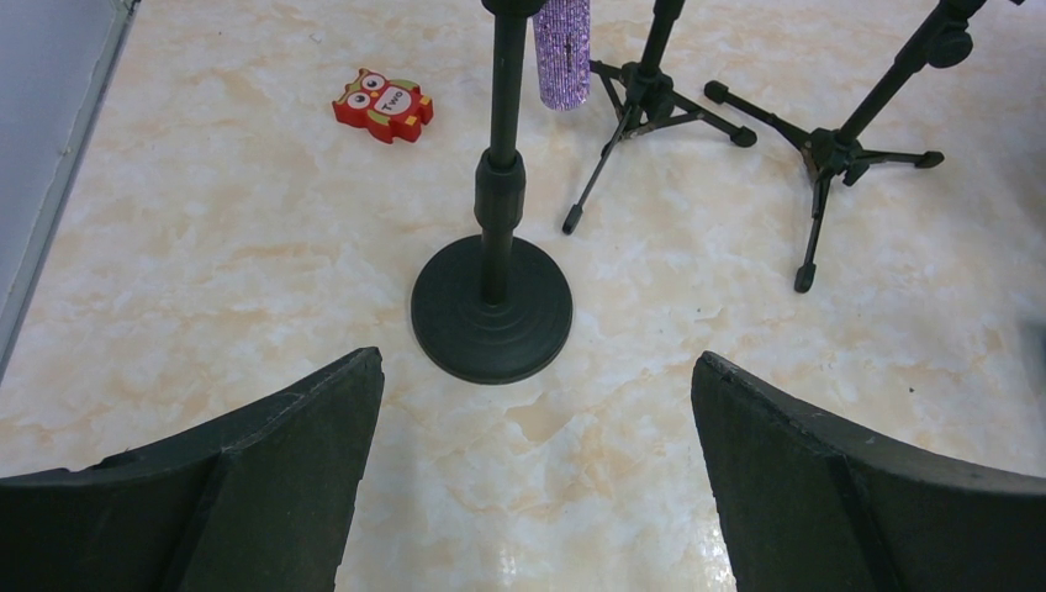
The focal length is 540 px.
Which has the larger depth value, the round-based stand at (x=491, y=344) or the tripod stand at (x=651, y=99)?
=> the tripod stand
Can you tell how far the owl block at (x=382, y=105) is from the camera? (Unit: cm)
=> 42.6 centimeters
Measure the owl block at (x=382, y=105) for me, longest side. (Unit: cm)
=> 7.2 centimeters
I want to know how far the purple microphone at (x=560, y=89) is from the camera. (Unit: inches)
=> 15.2 inches
